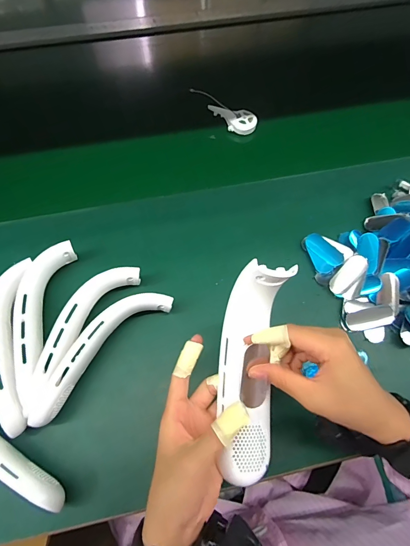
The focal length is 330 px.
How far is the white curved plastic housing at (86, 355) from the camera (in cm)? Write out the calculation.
Edge pixels: (27, 425), (167, 295)
Real span ≈ 22.8 cm
Apparent span = √((167 − 27)² + (425 − 295)²) = 191 px
Depth = focal length × real span / apparent span = 330 × 22.8 / 191 = 39.4 cm
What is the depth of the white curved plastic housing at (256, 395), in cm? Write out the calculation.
Edge pixels: (265, 265), (233, 484)
Real span ≈ 20.0 cm
Apparent span = √((265 − 233)² + (484 − 265)²) = 221 px
Depth = focal length × real span / apparent span = 330 × 20.0 / 221 = 29.9 cm
